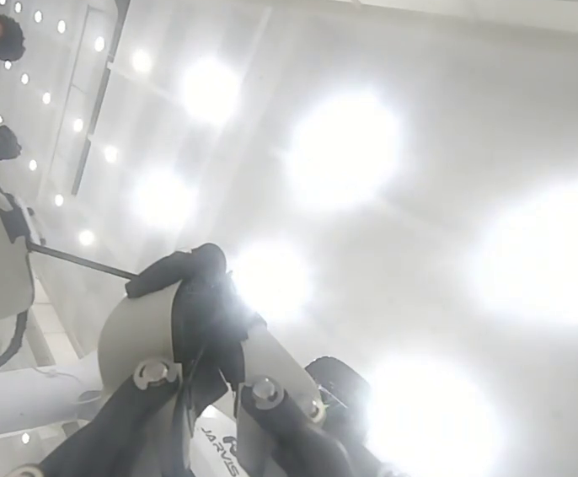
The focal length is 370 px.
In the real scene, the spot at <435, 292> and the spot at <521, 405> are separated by 111.9cm, point to point.
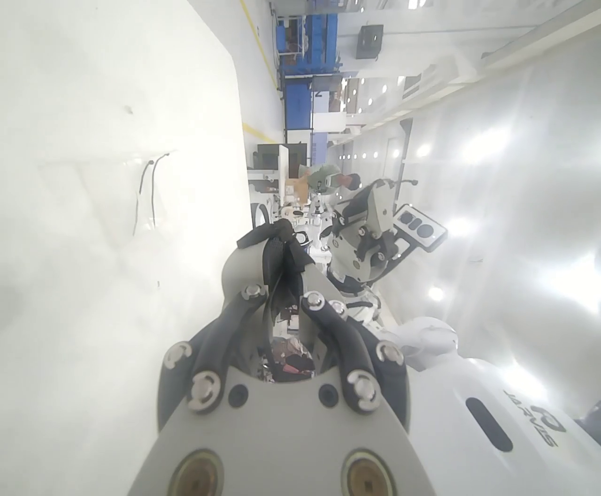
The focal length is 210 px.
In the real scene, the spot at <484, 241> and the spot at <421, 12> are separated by 420.8cm, point to point.
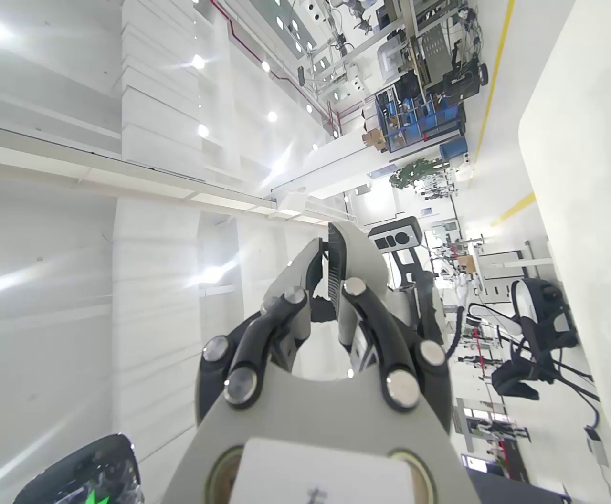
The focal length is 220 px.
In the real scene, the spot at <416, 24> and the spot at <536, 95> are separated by 390.6cm, point to point.
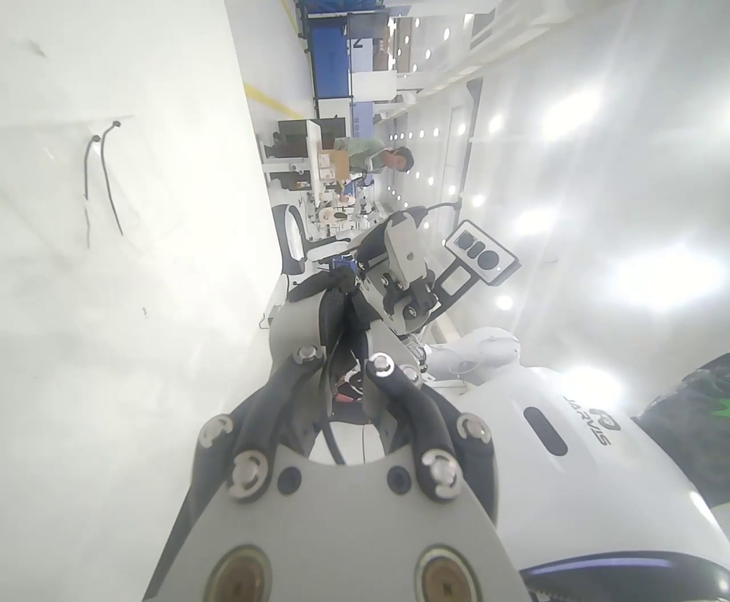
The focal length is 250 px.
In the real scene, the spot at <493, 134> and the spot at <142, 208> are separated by 610.5cm, point to point.
